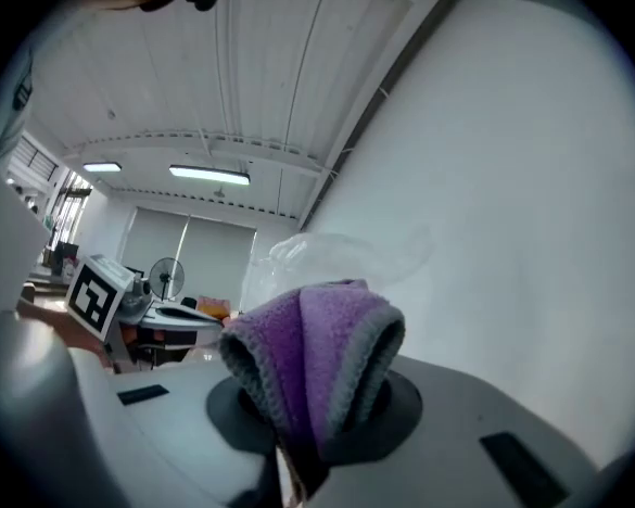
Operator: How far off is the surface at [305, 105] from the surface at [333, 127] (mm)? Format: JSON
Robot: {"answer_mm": 386}
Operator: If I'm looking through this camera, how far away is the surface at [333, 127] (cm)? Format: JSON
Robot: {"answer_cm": 155.7}
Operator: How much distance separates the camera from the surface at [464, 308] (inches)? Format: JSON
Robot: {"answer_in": 13.6}
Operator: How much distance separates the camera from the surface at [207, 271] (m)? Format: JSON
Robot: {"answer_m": 3.233}
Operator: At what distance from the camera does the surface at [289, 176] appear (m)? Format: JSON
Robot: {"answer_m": 2.445}
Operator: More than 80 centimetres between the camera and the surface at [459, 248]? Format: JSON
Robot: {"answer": false}
